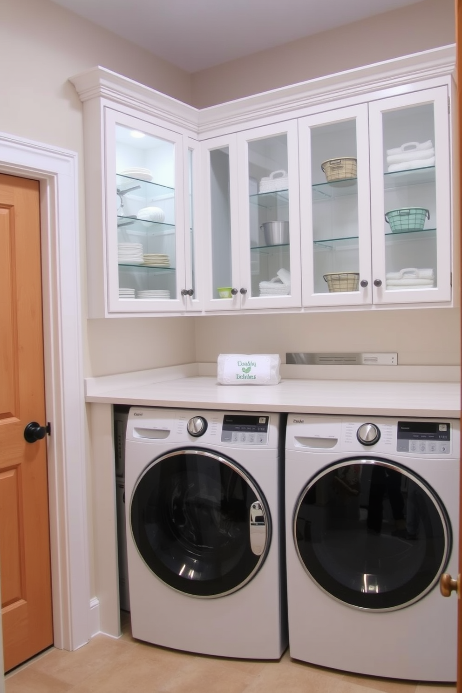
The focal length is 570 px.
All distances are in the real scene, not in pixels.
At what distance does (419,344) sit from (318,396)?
66 centimetres

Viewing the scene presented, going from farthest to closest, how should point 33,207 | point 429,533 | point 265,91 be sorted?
1. point 265,91
2. point 33,207
3. point 429,533

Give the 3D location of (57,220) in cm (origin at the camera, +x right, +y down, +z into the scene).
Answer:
(-68, -50, 223)

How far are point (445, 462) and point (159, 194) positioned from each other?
5.39ft

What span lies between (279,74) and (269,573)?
2.35m

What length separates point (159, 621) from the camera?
226 cm

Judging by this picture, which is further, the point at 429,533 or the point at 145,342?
the point at 145,342

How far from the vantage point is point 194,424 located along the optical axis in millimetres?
2191

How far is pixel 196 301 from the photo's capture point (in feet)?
9.00

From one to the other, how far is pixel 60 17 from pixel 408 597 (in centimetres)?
259

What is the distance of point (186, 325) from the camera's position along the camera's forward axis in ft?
10.3

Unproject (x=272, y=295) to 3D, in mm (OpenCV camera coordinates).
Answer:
(189, -236, 2602)

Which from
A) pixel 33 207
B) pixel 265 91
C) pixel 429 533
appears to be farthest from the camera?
pixel 265 91

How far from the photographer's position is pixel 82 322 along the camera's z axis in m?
2.38

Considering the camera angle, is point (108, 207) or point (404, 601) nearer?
point (404, 601)

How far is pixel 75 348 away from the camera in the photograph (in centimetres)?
232

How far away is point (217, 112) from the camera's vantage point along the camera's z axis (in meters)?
2.67

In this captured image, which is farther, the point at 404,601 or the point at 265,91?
the point at 265,91

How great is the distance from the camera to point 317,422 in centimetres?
204

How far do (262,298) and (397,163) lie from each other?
0.81 m

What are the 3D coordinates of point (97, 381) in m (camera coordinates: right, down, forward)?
(-0.58, 0.15, 2.45)

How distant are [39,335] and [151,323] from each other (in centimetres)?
71

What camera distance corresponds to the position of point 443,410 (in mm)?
1869
